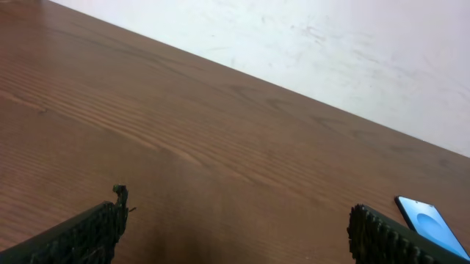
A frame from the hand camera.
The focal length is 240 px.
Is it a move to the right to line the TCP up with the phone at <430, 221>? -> yes
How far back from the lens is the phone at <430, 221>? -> 0.363 m
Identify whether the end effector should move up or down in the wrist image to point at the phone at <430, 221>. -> down
